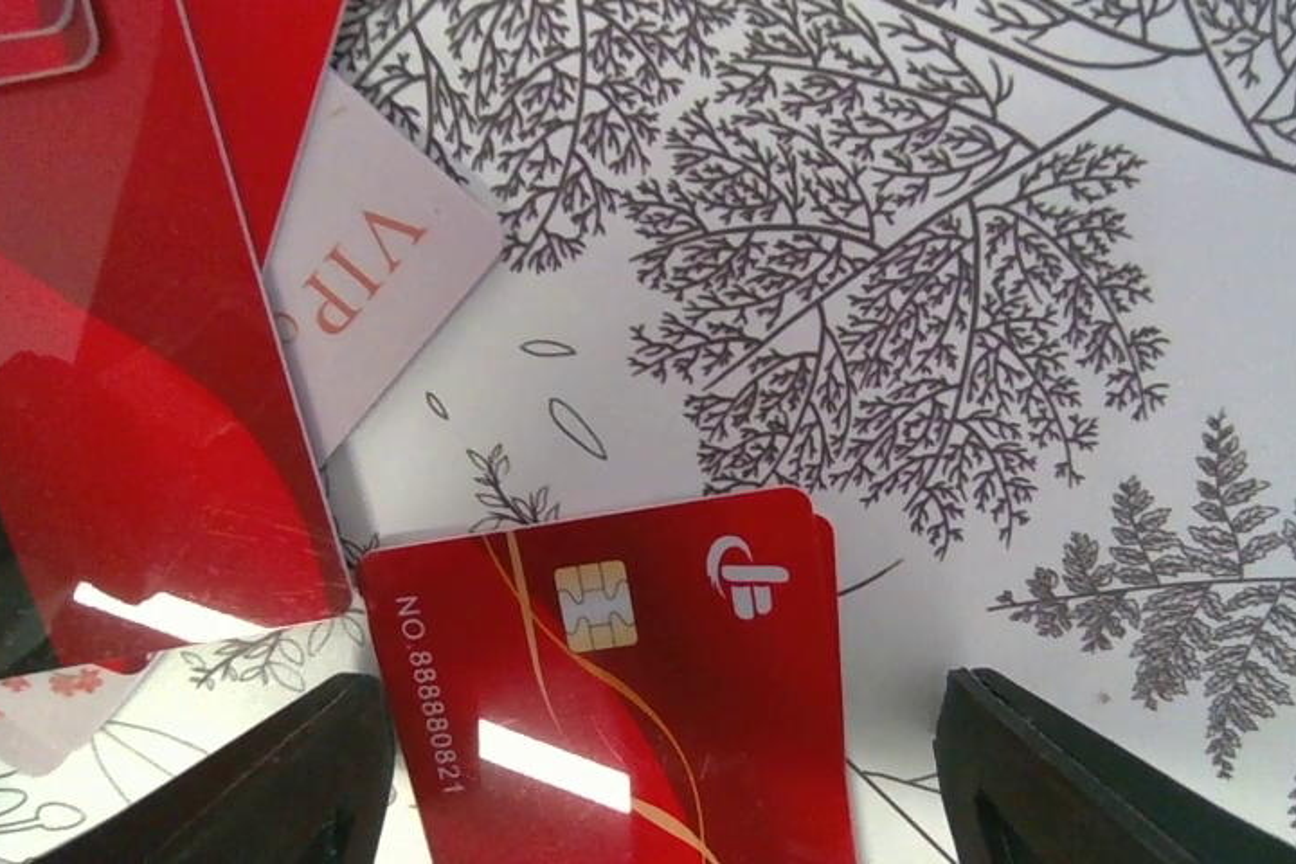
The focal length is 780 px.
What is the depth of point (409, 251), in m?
0.083
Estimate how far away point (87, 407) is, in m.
0.085
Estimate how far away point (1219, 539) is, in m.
0.092
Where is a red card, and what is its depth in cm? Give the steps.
Position in the image: (607, 647)
Edge pixels: (400, 735), (838, 671)
Size in pixels = sqrt((838 - 400)^2 + (735 - 671)^2) = 443 px
True size: about 5.5 cm
Depth = focal length * true size / size in pixels = 780 * 5.5 / 443 = 9.7 cm
